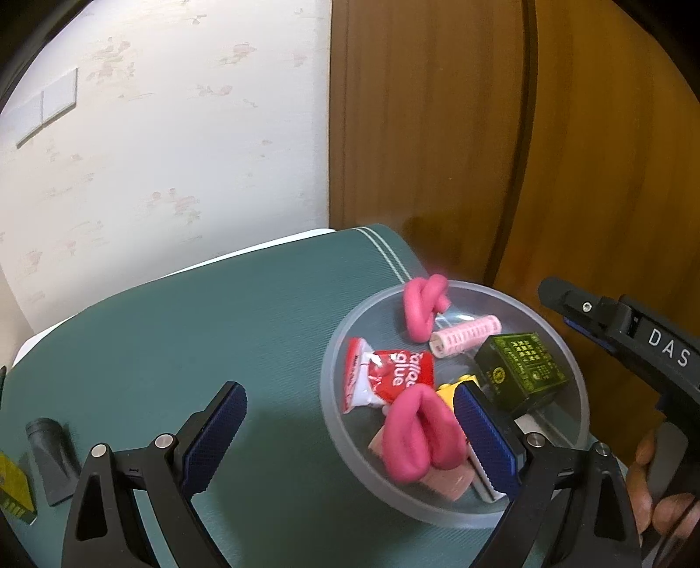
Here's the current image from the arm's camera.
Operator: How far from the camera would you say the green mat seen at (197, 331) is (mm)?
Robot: roughly 232 mm
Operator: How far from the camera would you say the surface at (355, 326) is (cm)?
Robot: roughly 22.5 cm
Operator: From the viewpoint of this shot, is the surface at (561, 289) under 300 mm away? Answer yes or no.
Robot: yes
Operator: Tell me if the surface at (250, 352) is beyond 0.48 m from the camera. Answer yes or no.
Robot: no
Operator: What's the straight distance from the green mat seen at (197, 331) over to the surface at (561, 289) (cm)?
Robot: roughly 29.1 cm
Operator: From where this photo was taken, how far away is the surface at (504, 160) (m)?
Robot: roughly 0.204 m
